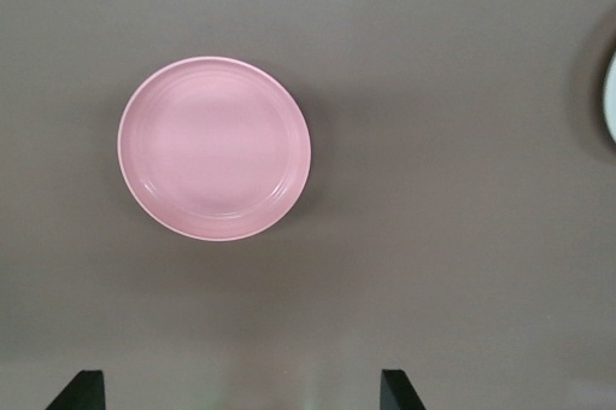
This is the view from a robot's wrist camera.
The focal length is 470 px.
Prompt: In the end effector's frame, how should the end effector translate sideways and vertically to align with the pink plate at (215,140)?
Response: 2 in to the left / 4 in up

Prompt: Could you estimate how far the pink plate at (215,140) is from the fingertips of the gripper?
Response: Around 14 in

